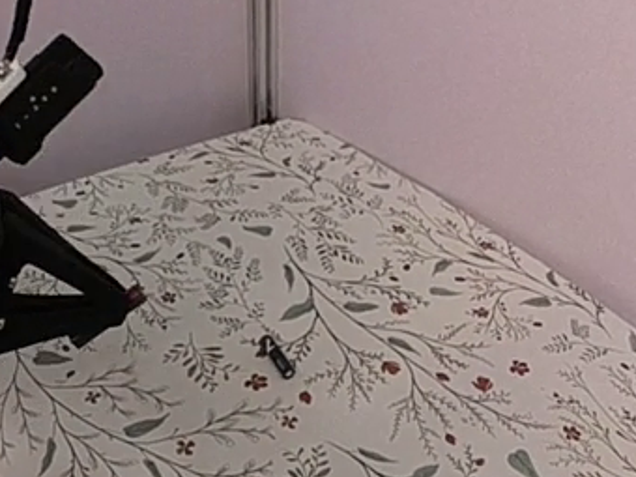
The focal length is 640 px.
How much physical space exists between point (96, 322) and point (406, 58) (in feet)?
1.690

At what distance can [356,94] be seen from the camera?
783 millimetres

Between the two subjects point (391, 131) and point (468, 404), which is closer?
point (468, 404)

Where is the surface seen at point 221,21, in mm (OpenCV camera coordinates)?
(-125, -297, 830)

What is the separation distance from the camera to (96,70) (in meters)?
0.249

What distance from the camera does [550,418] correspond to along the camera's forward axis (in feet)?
1.483

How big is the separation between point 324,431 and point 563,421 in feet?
0.606

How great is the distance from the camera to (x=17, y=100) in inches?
9.06

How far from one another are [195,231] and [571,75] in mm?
395

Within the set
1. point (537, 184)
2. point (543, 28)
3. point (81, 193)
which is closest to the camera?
point (543, 28)

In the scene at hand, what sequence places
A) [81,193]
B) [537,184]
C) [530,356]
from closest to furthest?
[530,356], [537,184], [81,193]

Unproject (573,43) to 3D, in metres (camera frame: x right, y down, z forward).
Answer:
(0.232, -0.175, 0.529)

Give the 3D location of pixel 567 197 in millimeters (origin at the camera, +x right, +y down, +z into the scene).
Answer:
(242, -42, 588)

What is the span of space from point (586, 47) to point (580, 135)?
82 millimetres

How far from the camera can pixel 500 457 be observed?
0.420 m

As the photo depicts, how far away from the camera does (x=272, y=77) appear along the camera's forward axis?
2.951 ft

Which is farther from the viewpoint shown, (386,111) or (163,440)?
(386,111)

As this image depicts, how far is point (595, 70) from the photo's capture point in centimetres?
52.1

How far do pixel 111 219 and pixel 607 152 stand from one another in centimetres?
49.6

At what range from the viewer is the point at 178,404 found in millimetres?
444

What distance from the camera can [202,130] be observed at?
89.5cm

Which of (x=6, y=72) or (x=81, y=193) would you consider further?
(x=81, y=193)

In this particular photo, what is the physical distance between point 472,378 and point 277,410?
0.156 meters
